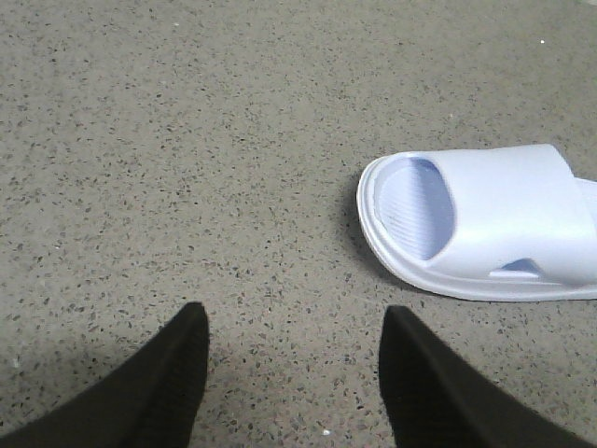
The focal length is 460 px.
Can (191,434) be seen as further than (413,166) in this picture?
No

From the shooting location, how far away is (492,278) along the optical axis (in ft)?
0.83

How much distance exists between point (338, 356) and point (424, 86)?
9.40 inches

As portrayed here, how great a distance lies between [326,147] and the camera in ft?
1.01

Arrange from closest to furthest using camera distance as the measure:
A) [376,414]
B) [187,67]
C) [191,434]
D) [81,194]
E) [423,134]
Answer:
1. [191,434]
2. [376,414]
3. [81,194]
4. [187,67]
5. [423,134]

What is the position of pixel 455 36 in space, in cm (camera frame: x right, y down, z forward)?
(14.5, -15.6, 42.9)

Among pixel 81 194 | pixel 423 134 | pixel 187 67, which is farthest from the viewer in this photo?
pixel 423 134

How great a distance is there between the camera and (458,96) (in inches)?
14.96

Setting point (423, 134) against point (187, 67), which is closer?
point (187, 67)

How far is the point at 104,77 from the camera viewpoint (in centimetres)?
29.0

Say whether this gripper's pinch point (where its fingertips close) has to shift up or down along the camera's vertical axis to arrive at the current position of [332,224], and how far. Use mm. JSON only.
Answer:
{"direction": "up", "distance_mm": 22}

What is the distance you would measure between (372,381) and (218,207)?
12.3 centimetres

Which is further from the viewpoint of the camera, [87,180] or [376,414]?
[87,180]

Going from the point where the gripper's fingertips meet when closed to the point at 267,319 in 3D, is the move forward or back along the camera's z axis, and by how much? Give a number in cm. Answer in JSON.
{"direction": "forward", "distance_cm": 11.7}

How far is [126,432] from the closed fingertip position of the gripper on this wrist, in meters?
0.06

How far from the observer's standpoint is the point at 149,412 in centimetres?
6.9

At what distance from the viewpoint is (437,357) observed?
0.289 ft

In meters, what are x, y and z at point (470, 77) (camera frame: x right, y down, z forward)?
(0.148, -0.111, 0.400)

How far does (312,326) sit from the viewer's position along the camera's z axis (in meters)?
0.24

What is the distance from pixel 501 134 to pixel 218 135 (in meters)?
0.23

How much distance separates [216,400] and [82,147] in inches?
6.12

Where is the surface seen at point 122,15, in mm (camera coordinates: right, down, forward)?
(-124, -133, 325)

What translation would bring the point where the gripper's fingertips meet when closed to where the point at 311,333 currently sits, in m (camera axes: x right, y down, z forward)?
(0.007, 0.032, 0.119)

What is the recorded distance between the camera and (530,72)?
430 millimetres

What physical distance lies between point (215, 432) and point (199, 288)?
0.217 feet

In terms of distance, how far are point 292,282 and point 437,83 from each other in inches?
8.98

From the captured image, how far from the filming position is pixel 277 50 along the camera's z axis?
1.149 ft
